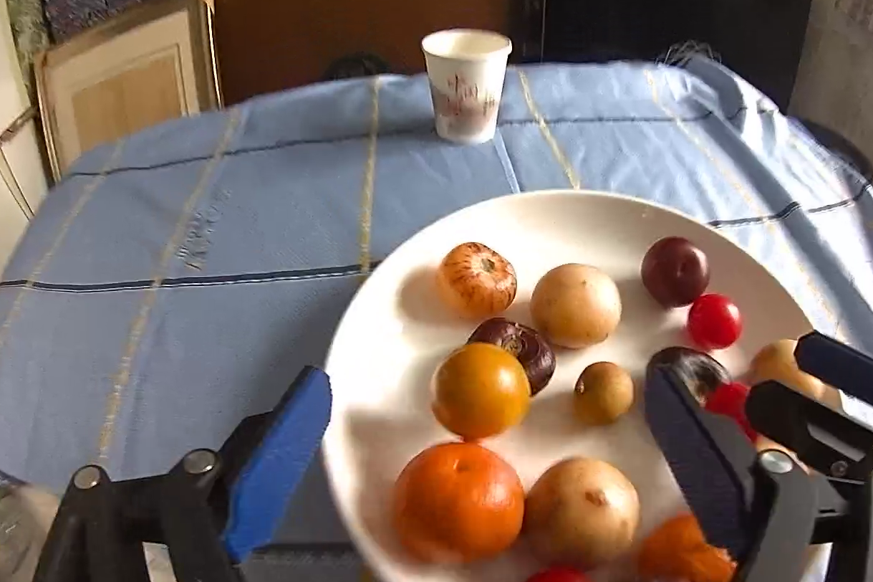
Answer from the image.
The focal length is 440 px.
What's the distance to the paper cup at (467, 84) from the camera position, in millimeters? 327 mm.
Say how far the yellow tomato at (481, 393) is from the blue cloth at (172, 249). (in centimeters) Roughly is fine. Close to 26 cm.
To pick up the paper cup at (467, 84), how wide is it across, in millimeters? Approximately 60 mm.
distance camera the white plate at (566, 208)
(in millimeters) It's about 263 mm away.
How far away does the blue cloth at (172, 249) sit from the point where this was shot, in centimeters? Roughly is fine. It's roughly 27 cm from the lens.
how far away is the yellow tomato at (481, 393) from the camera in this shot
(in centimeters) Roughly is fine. About 15 cm from the camera.
